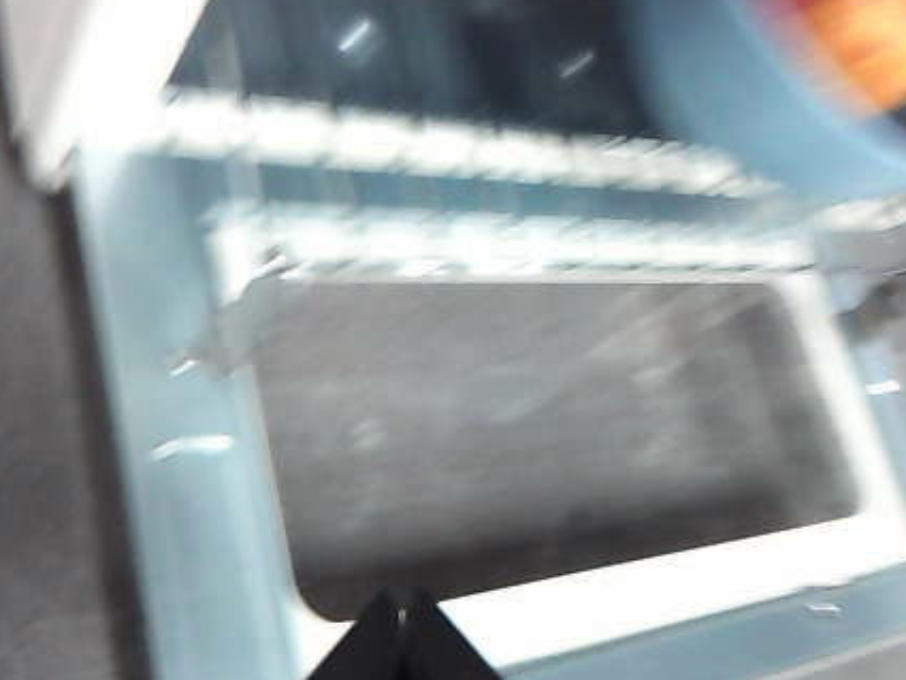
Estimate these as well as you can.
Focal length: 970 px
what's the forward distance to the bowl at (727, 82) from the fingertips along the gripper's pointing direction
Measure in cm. 17.5 cm
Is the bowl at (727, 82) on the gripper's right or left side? right
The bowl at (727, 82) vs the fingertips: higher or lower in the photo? higher
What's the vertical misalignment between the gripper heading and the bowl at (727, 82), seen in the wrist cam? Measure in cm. up by 5.5 cm
